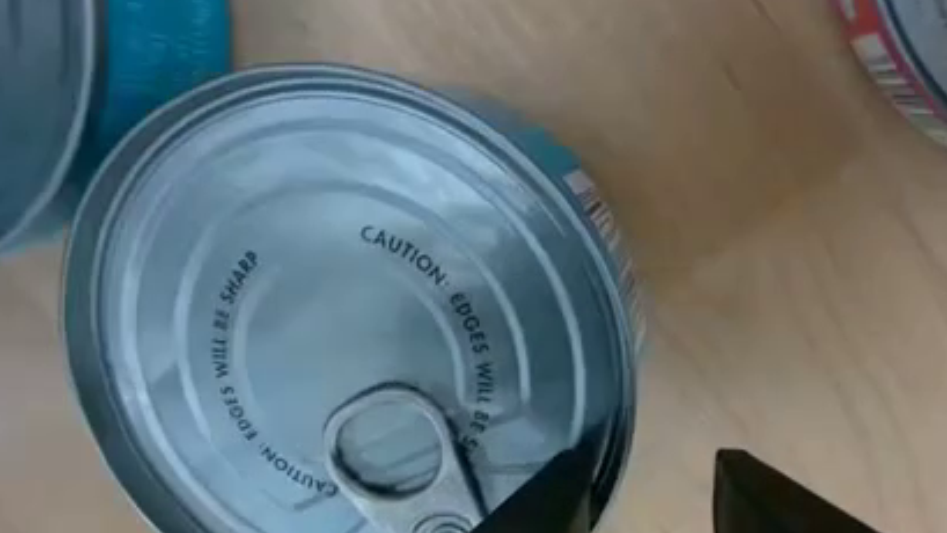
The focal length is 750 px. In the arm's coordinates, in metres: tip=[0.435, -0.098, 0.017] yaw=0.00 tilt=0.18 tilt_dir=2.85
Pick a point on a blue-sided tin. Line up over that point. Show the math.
Blue-sided tin: at (28, 28)
Going straight down, the gripper lands at: (670, 411)
Offset right in the image ≈ -0.085 m
Offset up in the image ≈ 0.063 m
Image right, in the arm's axes = (cos(yaw), sin(yaw)) = (cos(0.00), sin(0.00)) = (1.000, 0.000)
Image up, in the arm's axes = (-sin(yaw), cos(yaw)) = (0.000, 1.000)
Move = offset right × image right + offset up × image up = -0.085 × (1.000, 0.000) + 0.063 × (0.000, 1.000) = (-0.085, 0.063) m
New position = tip + move = (0.435, -0.098) + (-0.085, 0.063) = (0.350, -0.035) m
Length of the move = √((-0.085)² + 0.063²) = 0.106 m
Lined up before moving (within 0.02 m)? 0.106 ≥ 0.02, so no
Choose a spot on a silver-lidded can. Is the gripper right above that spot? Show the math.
Silver-lidded can: at (346, 239)
Going straight down, the gripper lands at: (670, 411)
Offset right in the image ≈ -0.044 m
Offset up in the image ≈ 0.035 m
Image right, in the arm's axes = (cos(yaw), sin(yaw)) = (cos(0.00), sin(0.00)) = (1.000, 0.000)
Image up, in the arm's axes = (-sin(yaw), cos(yaw)) = (0.000, 1.000)
Move = offset right × image right + offset up × image up = -0.044 × (1.000, 0.000) + 0.035 × (0.000, 1.000) = (-0.044, 0.035) m
New position = tip + move = (0.435, -0.098) + (-0.044, 0.035) = (0.391, -0.063) m
Length of the move = √((-0.044)² + 0.035²) = 0.056 m
Lined up (within 0.02 m)? 0.056 ≥ 0.02, so no
